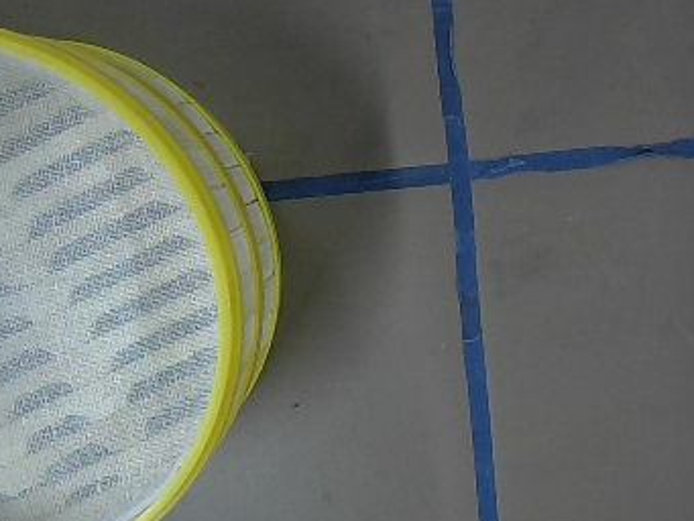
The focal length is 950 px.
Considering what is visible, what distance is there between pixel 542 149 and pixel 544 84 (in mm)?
31

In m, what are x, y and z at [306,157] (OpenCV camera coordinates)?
(-0.020, -0.050, 0.466)

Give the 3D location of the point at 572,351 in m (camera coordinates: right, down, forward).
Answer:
(0.113, 0.045, 0.468)

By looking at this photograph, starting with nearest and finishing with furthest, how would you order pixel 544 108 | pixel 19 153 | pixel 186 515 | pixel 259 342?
1. pixel 19 153
2. pixel 259 342
3. pixel 544 108
4. pixel 186 515

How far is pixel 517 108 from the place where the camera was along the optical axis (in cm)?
45.4

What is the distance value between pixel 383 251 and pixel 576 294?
3.87 inches

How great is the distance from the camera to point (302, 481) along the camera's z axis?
1.601 ft

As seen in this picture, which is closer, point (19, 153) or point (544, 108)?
point (19, 153)

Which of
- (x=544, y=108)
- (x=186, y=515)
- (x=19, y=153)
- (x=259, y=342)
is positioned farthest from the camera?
(x=186, y=515)

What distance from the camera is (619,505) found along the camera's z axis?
47.7 centimetres

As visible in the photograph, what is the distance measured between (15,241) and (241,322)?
108 millimetres

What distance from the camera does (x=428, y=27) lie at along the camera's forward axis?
453mm

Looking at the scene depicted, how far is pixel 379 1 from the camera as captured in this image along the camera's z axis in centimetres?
45.3

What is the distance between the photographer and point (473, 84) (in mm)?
454

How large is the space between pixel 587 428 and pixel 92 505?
240 mm

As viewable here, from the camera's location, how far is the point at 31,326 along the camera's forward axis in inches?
15.96

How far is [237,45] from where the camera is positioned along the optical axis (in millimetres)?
461

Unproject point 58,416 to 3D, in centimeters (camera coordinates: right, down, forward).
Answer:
(-12.2, 6.6, 40.9)

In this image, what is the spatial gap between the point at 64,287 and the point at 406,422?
0.181m

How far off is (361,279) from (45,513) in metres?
0.179

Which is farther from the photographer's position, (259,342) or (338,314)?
(338,314)

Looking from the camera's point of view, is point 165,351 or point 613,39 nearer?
point 165,351

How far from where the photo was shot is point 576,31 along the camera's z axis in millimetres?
447
